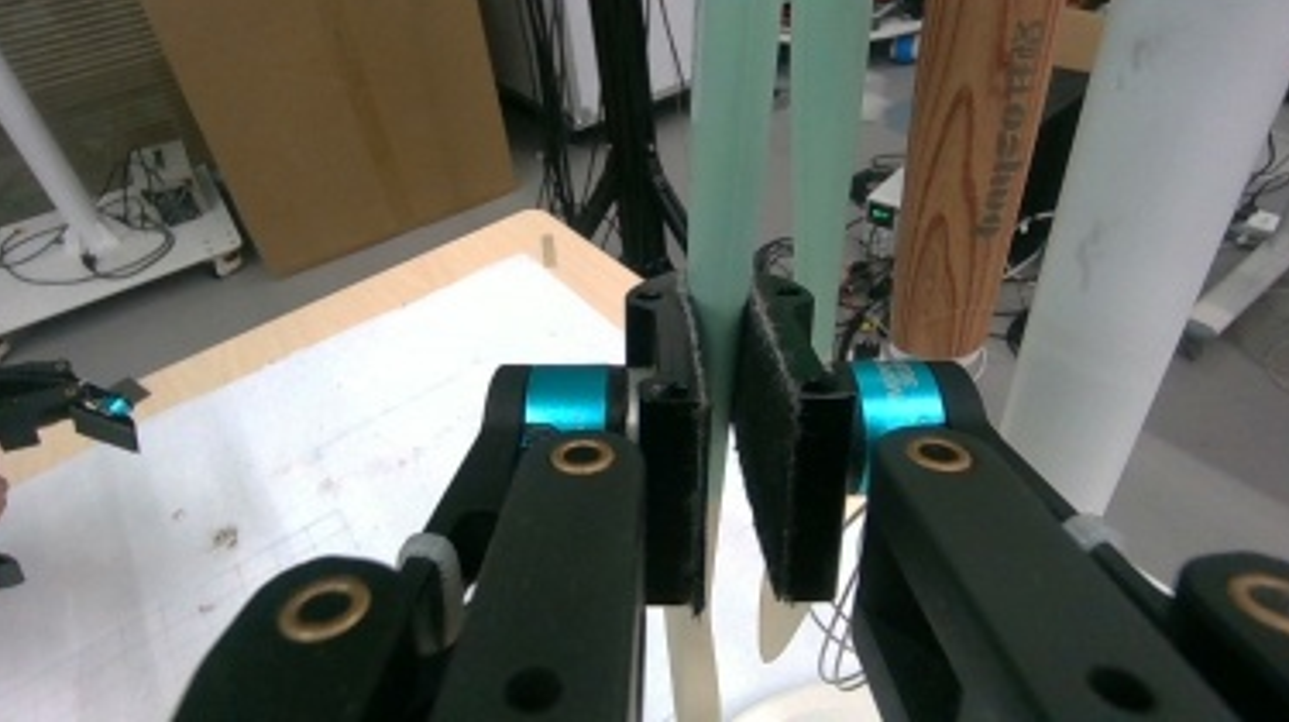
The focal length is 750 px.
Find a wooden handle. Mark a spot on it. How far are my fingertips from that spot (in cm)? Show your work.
Where the fingertips would meet: pixel (696, 351), depth ≈ 11.2 cm
Wooden handle: pixel (981, 118), depth ≈ 12.8 cm
Forward = object depth − fingertip depth = 12.8 − 11.2 = 1.6 cm
Right of the fingertips ≈ 5.0 cm
Down from the fingertips ≈ -3.9 cm
Distance = √(forward² + right² + down²) = √(1.6² + 5.0² + (-3.9)²) = 6.5 cm
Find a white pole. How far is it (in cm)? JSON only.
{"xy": [1187, 156], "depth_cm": 8.6}
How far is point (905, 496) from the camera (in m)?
0.07
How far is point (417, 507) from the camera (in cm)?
52.3
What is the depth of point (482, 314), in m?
0.70
